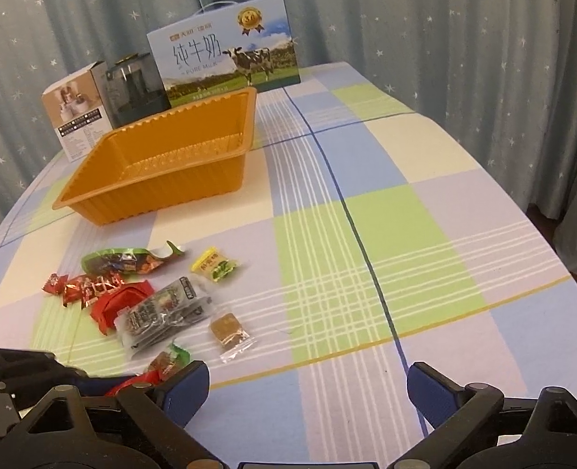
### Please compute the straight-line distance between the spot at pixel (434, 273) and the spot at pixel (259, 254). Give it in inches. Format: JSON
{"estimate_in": 6.2}

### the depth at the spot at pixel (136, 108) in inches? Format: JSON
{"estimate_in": 26.2}

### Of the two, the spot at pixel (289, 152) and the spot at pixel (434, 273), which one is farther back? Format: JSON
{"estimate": "spot at pixel (289, 152)"}

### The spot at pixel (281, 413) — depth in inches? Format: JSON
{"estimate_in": 8.1}

